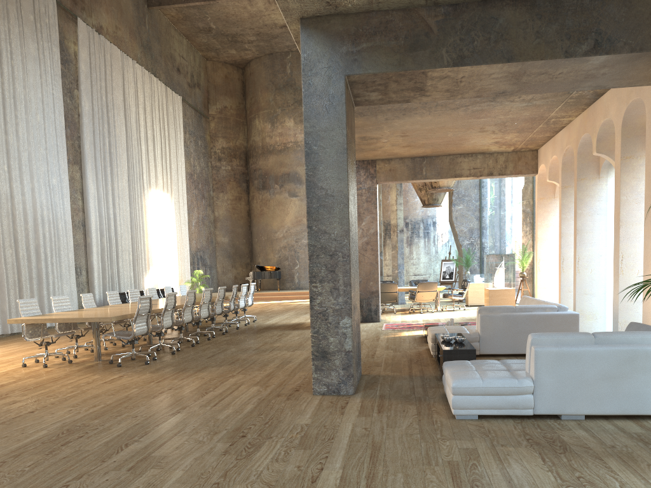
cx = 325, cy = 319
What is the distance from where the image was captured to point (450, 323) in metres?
9.78

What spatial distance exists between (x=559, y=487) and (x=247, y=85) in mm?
28081

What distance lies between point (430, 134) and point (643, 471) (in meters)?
8.57

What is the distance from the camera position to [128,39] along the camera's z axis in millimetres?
19174

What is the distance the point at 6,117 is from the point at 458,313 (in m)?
12.1

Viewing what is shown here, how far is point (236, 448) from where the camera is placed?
13.9 feet

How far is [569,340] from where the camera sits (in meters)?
4.75

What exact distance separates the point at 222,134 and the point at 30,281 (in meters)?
16.4

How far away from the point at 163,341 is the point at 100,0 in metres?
13.2

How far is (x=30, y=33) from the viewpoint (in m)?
13.8

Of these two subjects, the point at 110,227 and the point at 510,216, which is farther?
the point at 510,216

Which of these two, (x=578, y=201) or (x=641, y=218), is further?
(x=578, y=201)

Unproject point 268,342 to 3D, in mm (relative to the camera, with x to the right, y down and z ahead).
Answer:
(-1055, 432, 10359)

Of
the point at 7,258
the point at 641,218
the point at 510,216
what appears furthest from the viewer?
the point at 510,216

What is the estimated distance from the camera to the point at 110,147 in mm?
17513

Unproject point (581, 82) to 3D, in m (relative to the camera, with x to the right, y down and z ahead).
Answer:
(2.78, -2.58, 6.08)

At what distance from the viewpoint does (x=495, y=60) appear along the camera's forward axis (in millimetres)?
5405

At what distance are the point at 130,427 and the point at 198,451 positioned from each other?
1.05 m

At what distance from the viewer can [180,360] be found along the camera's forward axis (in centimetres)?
859

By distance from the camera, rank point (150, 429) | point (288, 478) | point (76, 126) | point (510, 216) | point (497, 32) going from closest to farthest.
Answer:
point (288, 478), point (150, 429), point (497, 32), point (76, 126), point (510, 216)

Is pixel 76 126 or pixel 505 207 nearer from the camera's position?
pixel 76 126

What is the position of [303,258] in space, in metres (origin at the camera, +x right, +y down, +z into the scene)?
(-1.07, -2.98, 27.16)

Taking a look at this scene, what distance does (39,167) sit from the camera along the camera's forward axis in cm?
1405
